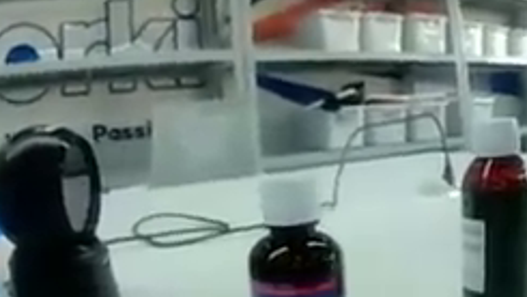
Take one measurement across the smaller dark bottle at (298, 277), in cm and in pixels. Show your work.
Physical size ≈ 4.2 cm
Endpoints: (250, 281), (342, 274)
Size in pixels = sqrt((342 - 250)^2 + (281 - 274)^2) = 92 px
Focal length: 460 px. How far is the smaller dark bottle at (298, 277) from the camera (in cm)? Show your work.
Distance = focal length * physical size / size in pixels = 460 * 4.2 / 92 = 21.0 cm
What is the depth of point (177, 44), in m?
1.69
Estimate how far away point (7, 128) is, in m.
1.42
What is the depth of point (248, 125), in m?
1.42
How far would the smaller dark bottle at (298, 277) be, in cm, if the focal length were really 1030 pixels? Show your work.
Distance = focal length * physical size / size in pixels = 1030 * 4.2 / 92 = 47.0 cm
